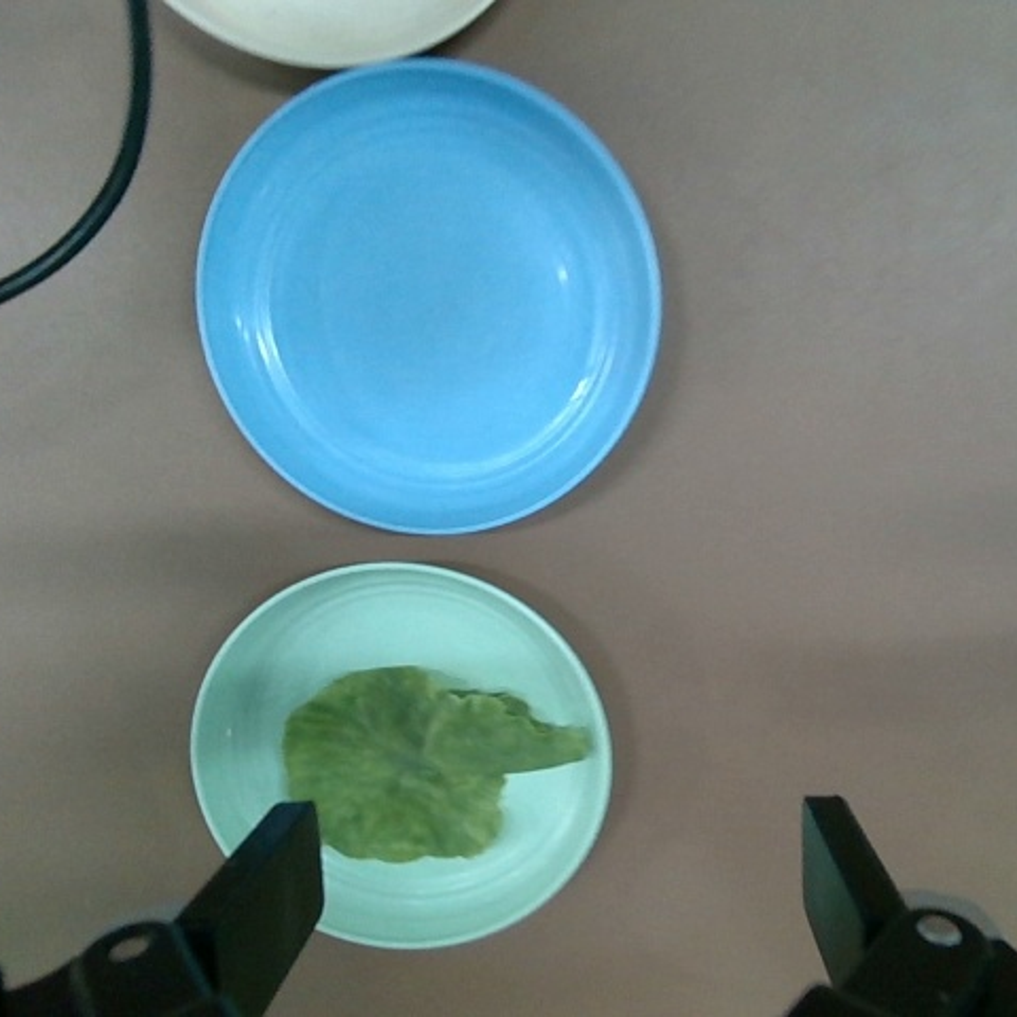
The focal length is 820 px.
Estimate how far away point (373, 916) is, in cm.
41.4
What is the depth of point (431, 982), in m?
0.440
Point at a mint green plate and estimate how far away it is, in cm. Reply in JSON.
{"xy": [361, 615], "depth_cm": 39.4}
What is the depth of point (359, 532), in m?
0.394
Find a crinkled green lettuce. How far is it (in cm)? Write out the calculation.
Pixel: (403, 757)
Edge pixels: (286, 772), (588, 751)
Apparent span = √((588 - 286)² + (772 - 751)²) = 303 px
Physical span ≈ 14.8 cm
Distance from the camera = focal length · physical span / apparent span = 820 · 14.8 / 303 = 40.1 cm
